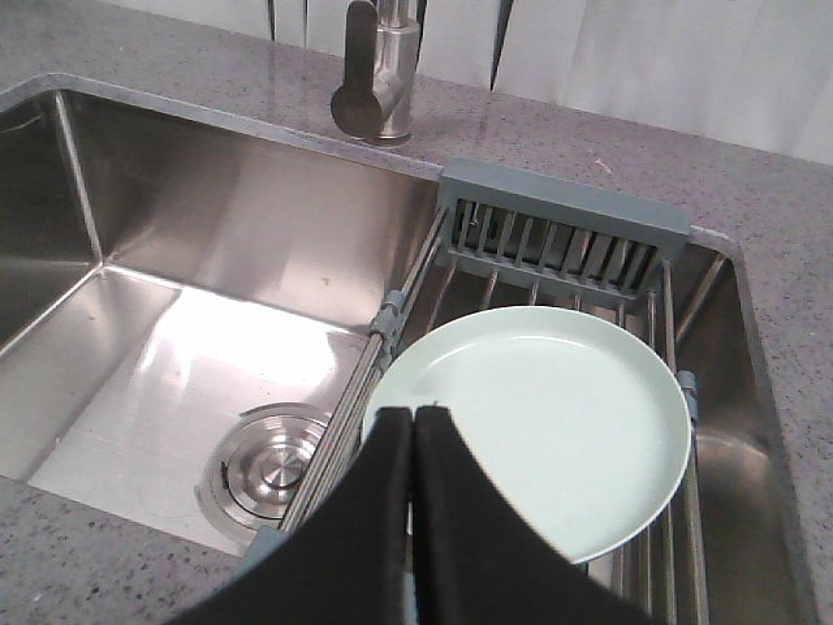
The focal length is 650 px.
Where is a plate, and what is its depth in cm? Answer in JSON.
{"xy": [570, 413], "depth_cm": 38.9}
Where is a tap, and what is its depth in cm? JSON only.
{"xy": [371, 104], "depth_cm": 47.4}
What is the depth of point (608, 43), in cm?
59.2
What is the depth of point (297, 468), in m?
0.540
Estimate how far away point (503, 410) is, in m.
0.398
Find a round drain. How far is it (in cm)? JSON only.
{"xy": [255, 468], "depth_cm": 53.6}
